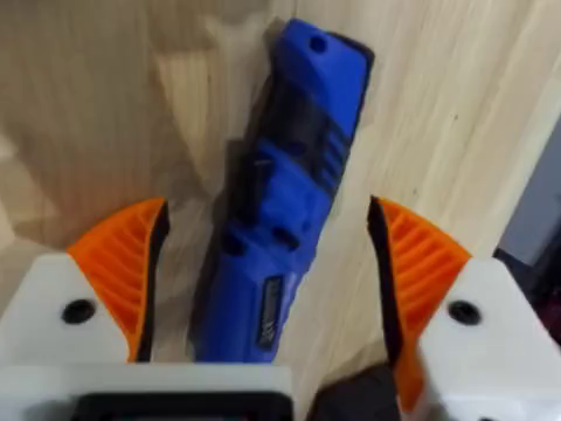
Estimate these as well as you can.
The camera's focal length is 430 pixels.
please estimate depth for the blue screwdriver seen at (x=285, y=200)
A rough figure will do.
188 millimetres

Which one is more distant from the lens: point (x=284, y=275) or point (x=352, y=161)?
point (x=352, y=161)

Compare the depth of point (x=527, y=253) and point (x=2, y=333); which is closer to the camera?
point (x=2, y=333)

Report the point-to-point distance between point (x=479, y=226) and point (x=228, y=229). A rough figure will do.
255 millimetres

